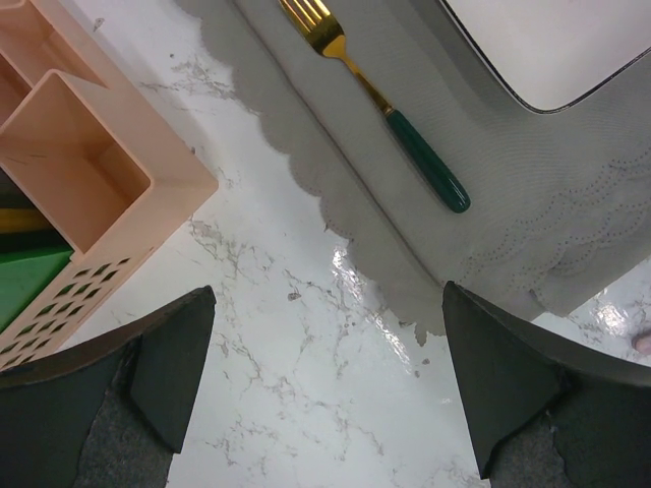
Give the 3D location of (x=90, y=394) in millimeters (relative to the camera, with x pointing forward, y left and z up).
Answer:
(73, 45, -28)

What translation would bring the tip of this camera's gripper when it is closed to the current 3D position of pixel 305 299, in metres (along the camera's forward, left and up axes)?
(0.153, 0.018, -0.022)

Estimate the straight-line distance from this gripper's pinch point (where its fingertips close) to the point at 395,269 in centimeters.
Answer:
14.4

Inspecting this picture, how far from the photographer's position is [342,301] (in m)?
0.299

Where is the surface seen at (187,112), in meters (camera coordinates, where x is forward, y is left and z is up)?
(0.294, 0.106, 0.099)

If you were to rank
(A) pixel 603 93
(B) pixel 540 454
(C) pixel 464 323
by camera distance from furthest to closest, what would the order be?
(A) pixel 603 93 → (C) pixel 464 323 → (B) pixel 540 454

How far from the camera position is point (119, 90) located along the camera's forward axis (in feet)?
0.864

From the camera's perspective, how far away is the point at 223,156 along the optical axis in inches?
11.61

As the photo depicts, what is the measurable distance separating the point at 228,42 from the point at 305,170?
10.5cm

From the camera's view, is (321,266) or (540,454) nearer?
(540,454)

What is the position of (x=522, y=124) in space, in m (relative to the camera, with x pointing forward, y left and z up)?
(0.260, -0.125, 0.079)

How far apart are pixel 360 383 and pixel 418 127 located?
193 mm

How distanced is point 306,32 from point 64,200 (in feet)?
0.618

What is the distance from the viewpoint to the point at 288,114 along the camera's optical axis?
0.924ft

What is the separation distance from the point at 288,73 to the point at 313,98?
25mm

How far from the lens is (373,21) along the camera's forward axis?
263 millimetres

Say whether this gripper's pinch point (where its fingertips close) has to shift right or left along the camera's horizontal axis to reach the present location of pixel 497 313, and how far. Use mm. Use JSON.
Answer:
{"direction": "right", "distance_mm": 48}

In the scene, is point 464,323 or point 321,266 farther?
point 321,266

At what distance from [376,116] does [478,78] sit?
7.0 cm

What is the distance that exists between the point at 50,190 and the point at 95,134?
6.1cm

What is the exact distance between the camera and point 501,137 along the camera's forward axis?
26.3 cm

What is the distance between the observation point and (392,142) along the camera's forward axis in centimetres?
27.2

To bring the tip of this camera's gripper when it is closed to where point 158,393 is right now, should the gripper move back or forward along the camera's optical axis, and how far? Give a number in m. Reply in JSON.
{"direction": "back", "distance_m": 0.048}

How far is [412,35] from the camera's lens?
26.1 cm

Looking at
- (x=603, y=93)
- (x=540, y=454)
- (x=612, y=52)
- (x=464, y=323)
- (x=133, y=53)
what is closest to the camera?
(x=540, y=454)

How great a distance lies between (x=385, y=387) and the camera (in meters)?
0.304
